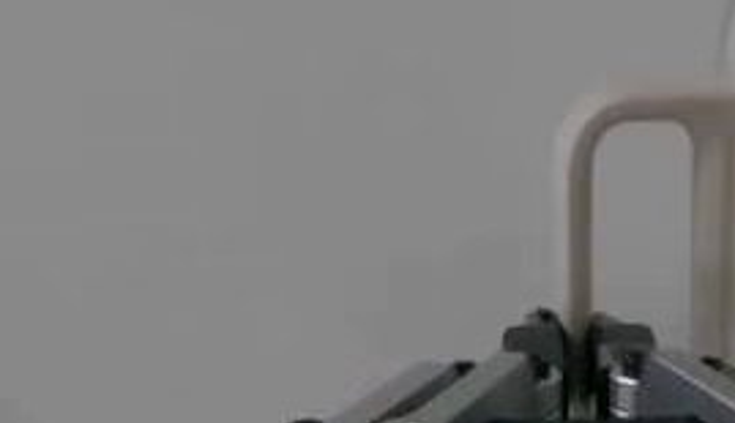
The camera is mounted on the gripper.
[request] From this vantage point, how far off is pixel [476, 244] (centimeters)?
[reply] 56.2
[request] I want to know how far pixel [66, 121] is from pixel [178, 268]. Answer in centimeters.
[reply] 11.4
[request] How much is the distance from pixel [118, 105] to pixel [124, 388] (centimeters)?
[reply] 19.2
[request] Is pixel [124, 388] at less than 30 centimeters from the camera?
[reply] No.
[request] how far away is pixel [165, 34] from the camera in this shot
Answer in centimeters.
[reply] 56.2
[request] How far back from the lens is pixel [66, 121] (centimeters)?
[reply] 59.2
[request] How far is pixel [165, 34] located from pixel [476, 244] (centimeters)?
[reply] 22.8
